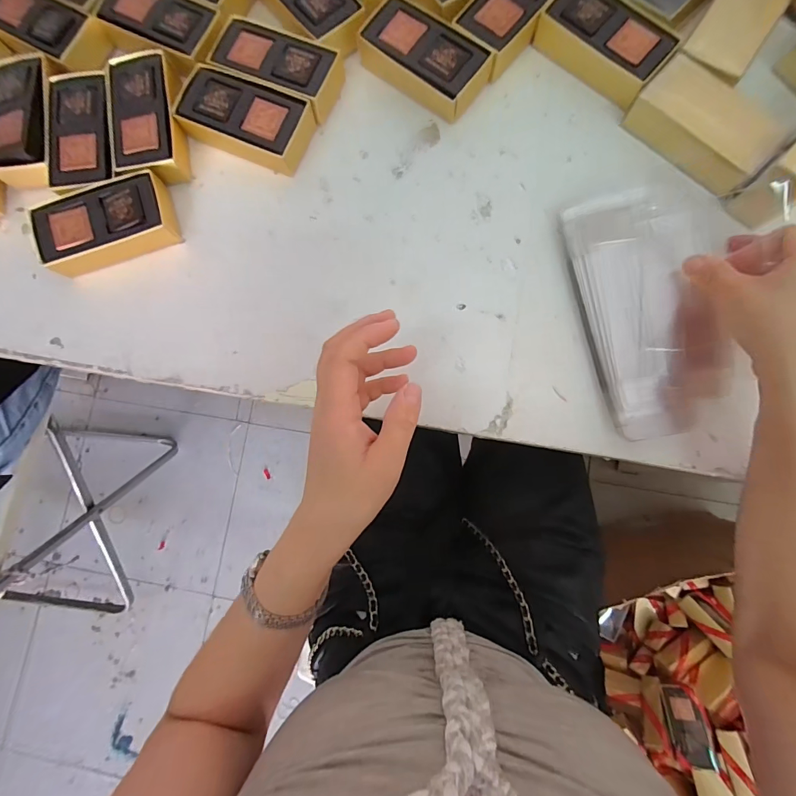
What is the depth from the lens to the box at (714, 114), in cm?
35.0
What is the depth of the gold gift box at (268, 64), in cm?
38.1
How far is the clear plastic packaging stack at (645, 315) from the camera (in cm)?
33.7
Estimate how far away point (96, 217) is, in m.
0.35
